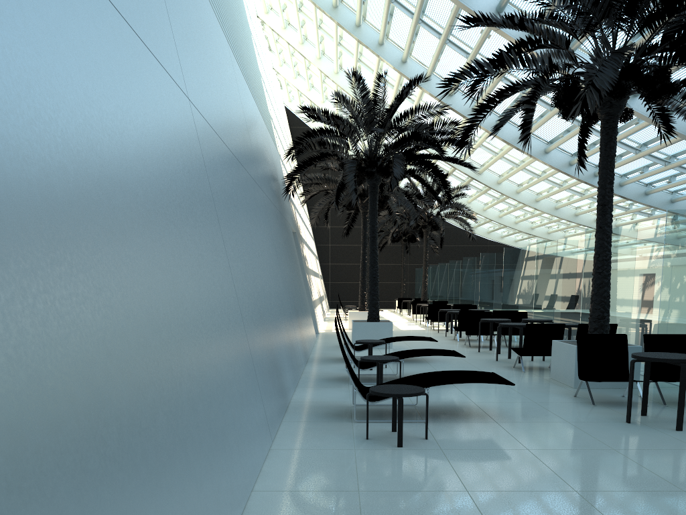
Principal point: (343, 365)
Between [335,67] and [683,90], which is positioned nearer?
[683,90]

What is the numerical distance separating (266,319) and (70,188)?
4.93 metres

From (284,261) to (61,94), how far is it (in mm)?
9261

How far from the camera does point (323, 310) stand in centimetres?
2705

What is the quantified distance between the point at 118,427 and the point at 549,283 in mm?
13558

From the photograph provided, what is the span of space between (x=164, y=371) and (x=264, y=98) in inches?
636

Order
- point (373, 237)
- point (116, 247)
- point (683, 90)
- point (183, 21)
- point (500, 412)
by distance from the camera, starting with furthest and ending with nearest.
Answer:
point (373, 237), point (683, 90), point (500, 412), point (183, 21), point (116, 247)

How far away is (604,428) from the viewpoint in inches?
251

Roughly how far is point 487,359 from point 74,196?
10.9 meters

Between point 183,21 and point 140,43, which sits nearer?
point 140,43

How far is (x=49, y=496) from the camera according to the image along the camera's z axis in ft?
5.67

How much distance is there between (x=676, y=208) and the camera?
2037 cm

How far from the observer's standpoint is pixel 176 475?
112 inches

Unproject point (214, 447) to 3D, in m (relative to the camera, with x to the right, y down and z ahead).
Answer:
(-0.80, 0.50, 3.61)

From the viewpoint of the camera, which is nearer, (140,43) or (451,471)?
(140,43)

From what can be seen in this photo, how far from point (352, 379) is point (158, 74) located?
11.6ft

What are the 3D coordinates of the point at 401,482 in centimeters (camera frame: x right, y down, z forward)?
(46, 91, 460)

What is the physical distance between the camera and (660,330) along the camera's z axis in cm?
875

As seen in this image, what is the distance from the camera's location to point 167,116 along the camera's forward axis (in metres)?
4.32

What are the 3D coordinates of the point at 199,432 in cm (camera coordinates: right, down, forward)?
(-83, 39, 338)

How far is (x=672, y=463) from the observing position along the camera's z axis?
16.7 ft

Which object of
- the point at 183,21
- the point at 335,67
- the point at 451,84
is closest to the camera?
the point at 183,21

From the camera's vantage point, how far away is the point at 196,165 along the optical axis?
4997 millimetres
